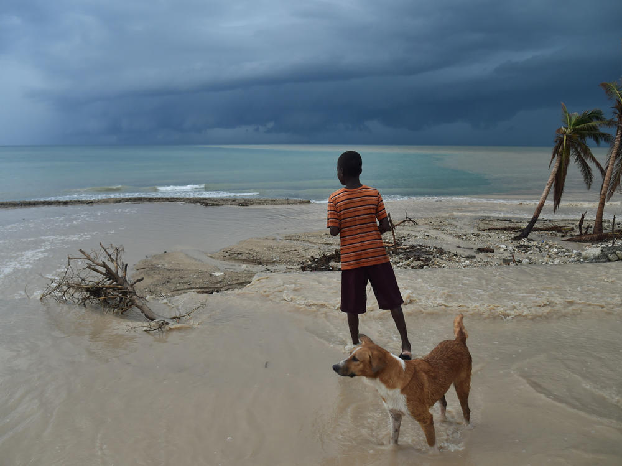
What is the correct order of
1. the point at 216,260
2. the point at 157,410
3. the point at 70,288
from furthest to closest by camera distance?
the point at 216,260
the point at 70,288
the point at 157,410

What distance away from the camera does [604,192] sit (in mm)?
14383

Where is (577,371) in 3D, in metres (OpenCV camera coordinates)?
(2.78, 1.45, 4.20)

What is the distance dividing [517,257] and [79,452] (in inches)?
397

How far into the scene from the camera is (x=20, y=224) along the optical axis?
51.5ft

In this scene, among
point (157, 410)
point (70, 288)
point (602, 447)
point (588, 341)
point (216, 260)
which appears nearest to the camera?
point (602, 447)

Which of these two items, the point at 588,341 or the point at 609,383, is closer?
the point at 609,383

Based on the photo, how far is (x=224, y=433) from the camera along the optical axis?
3443 mm

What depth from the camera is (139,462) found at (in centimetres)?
312

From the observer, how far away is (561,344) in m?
4.80

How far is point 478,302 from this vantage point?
20.1ft

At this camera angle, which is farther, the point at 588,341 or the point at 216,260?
the point at 216,260

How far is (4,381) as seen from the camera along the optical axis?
4.36m

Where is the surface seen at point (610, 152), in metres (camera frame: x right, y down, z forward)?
(10.75, -2.88, 14.45)

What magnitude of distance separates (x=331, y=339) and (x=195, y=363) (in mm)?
1700

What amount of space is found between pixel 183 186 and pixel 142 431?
3549 centimetres

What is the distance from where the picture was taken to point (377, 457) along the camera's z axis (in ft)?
10.1

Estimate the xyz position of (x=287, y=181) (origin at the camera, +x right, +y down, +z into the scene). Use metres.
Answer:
(-2.61, -5.62, 43.78)

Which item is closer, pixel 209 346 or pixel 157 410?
pixel 157 410

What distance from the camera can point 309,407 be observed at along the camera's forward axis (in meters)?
3.80

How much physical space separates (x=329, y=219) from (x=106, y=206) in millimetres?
20476

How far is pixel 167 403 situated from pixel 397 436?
2.19 metres

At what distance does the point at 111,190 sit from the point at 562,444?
35.3 m
